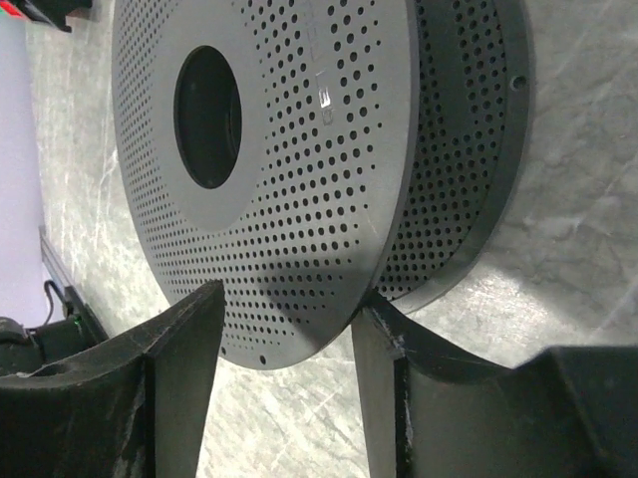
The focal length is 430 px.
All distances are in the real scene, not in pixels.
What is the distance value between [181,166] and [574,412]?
0.578ft

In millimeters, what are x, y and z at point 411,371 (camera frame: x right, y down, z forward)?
(15, 22, 71)

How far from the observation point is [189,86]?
0.177 m

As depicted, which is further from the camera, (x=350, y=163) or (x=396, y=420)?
(x=350, y=163)

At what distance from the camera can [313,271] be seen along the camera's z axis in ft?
0.429

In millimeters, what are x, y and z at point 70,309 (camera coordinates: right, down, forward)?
(-398, 112, 674)

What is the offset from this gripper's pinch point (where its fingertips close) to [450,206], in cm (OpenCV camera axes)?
(5.9, -3.0, 1.0)

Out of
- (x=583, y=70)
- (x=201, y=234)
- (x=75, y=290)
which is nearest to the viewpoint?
(x=583, y=70)

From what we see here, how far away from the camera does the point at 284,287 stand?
14.3 cm

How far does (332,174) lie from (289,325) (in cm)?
5.5

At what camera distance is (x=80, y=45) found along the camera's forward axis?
18.33 inches

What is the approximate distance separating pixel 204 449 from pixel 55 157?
1.630ft

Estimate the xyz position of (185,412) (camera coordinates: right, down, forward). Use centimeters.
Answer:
(-3.1, 4.0, 9.8)

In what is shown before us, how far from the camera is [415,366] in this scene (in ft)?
0.237

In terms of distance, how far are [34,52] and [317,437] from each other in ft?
2.267

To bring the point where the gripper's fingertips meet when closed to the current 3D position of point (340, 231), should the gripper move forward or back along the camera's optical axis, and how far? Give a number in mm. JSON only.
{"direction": "back", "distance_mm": 29}

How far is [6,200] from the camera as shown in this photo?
747 millimetres

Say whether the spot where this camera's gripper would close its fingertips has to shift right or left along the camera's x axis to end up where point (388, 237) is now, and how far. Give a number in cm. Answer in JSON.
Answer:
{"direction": "right", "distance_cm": 2.8}

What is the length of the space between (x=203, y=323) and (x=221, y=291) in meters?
0.026

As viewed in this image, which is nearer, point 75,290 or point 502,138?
point 502,138

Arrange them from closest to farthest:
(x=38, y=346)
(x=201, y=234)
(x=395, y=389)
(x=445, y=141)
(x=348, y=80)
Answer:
1. (x=395, y=389)
2. (x=348, y=80)
3. (x=445, y=141)
4. (x=201, y=234)
5. (x=38, y=346)

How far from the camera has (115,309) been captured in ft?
1.737

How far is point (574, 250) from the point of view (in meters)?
0.140

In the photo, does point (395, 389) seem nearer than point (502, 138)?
Yes

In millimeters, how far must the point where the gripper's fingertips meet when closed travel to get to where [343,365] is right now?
99

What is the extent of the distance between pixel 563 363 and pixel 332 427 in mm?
234

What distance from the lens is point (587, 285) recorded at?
0.456 ft
